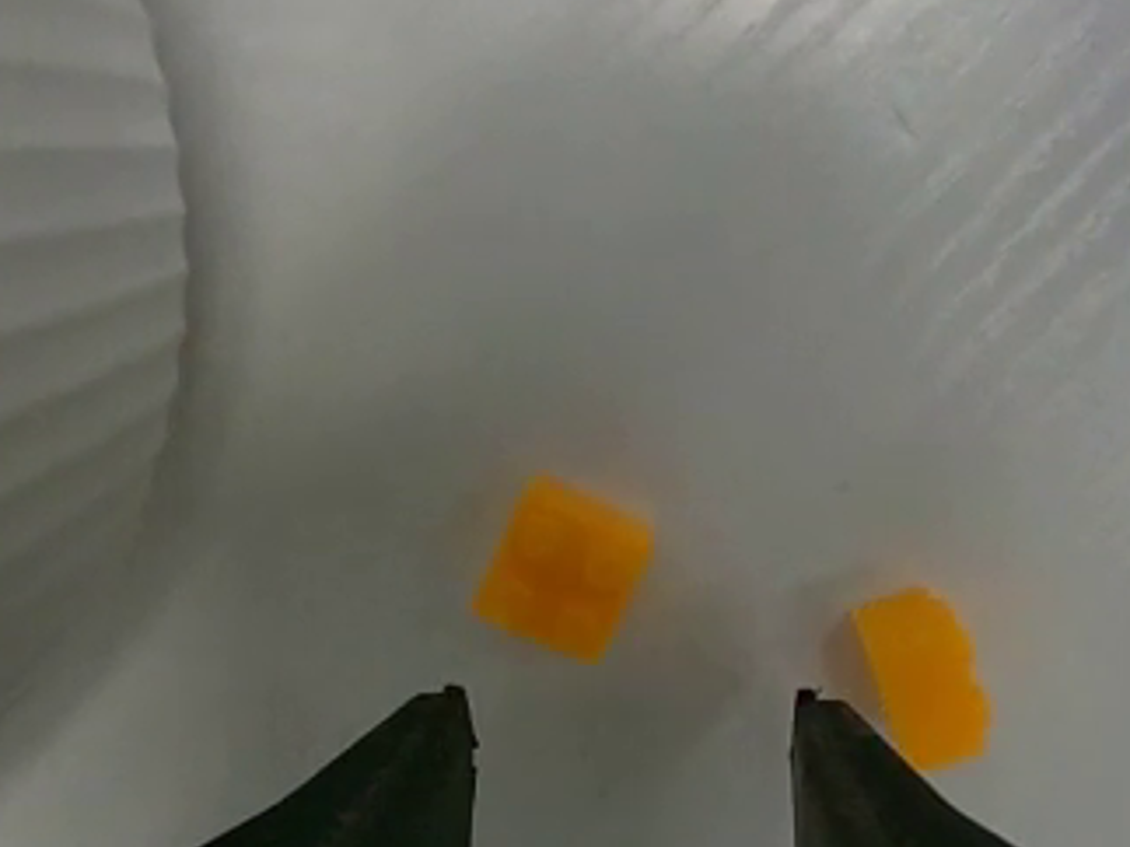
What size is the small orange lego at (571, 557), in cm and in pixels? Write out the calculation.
Real size ~ 1.8 cm
Edges: (533, 639), (597, 503)
Apparent size = sqrt((597 - 533)**2 + (639 - 503)**2) = 150 px
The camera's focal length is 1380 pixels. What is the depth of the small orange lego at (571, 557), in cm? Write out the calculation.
Distance from the camera = focal length * real size / apparent size = 1380 * 1.8 / 150 = 16.6 cm
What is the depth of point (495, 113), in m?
0.15
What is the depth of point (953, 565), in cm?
16.4
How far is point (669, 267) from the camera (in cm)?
15.4
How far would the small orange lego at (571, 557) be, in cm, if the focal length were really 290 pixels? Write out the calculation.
Distance from the camera = focal length * real size / apparent size = 290 * 1.8 / 150 = 3.5 cm
